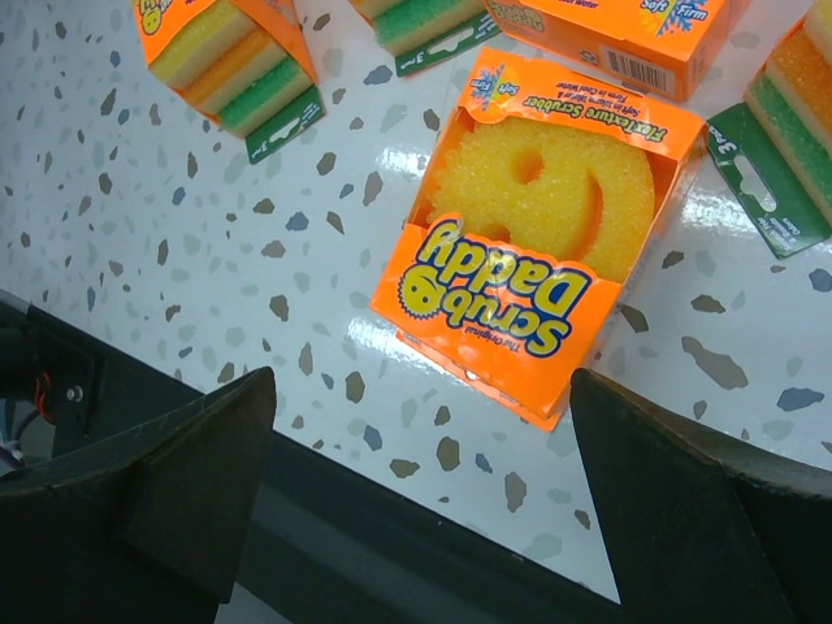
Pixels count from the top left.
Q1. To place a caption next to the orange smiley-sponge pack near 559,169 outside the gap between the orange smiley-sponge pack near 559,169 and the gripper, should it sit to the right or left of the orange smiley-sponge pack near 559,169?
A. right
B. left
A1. A

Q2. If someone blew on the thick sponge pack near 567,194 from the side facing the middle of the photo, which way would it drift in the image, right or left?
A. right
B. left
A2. A

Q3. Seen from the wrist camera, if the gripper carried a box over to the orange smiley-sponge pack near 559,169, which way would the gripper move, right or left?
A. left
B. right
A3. B

